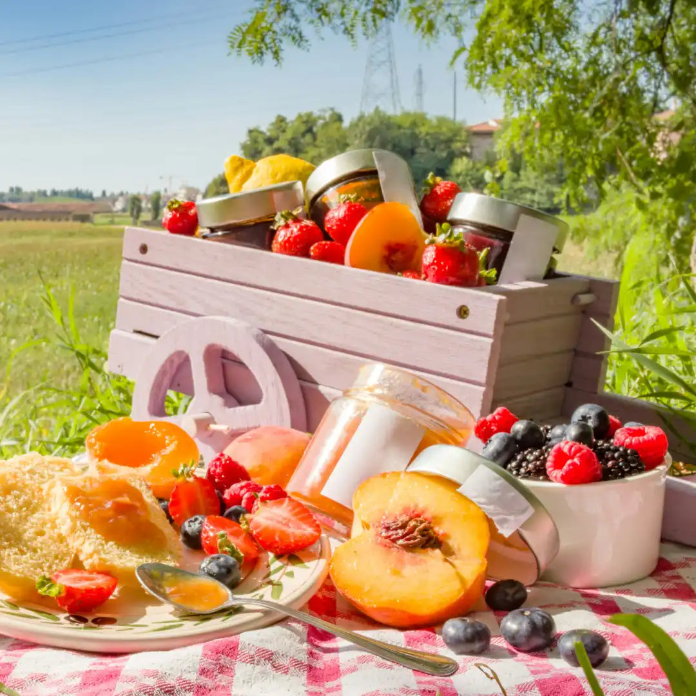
Q: Could you tell me the width of the bowl of mixed berries at (589, 488)?
Options: 0.182 metres | 0.084 metres
A: 0.084 metres
Q: How much jaw opening does the brioche bread slice at (113, 522) require?
Options: 0.092 metres | 0.061 metres | 0.040 metres | 0.027 metres
A: 0.061 metres
Q: real length of the metal jar lid at (502, 507)?
Options: 0.104 metres | 0.068 metres
A: 0.068 metres
Q: Can u tell how long the silver spoon at (231, 599) is
Options: 0.128 metres | 0.083 metres
A: 0.128 metres
